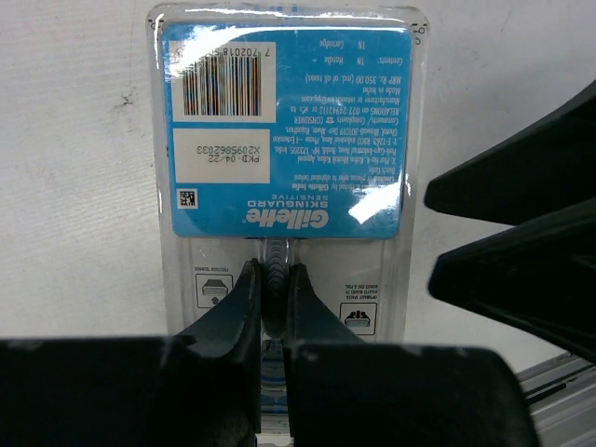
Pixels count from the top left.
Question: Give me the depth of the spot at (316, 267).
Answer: That's 15.2 cm.

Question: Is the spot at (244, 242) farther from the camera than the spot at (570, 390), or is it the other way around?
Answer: The spot at (570, 390) is the farther one.

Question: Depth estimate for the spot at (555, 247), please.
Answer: About 9.1 cm.

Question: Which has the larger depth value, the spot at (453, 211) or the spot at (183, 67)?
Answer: the spot at (453, 211)

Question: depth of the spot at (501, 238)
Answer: 9.8 cm, roughly.

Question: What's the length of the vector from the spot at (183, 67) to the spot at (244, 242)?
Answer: Straight line: 6.8 cm.

